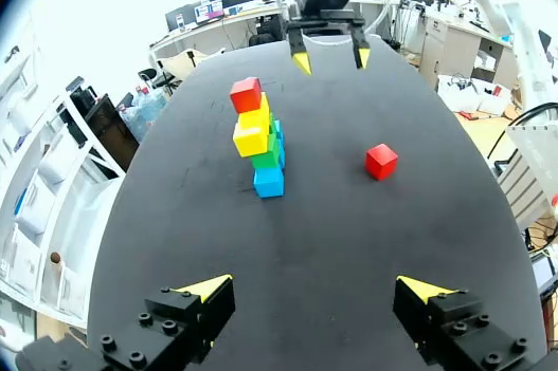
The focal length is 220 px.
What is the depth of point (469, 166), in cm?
28.9
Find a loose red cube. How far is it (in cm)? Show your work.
Position in the image: (381, 161)
Edges: (364, 162), (397, 162)
Size in pixels = 397 - 364 = 33 px
True size ≈ 4.3 cm
Depth = focal length · true size / size in pixels = 220 · 4.3 / 33 = 28.7 cm
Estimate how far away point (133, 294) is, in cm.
21.3
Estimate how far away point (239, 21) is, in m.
1.95
